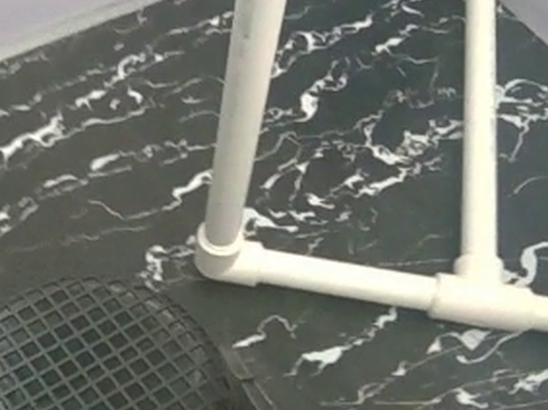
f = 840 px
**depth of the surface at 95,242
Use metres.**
About 0.652 m from the camera.

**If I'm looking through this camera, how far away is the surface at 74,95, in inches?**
The surface at 74,95 sits about 28.9 in away.

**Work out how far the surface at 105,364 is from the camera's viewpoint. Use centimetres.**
It's roughly 10.7 cm from the lens.

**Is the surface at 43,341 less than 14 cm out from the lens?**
Yes.

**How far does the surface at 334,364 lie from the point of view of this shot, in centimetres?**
Estimated at 62.2 cm.

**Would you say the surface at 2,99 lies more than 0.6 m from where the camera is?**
Yes.

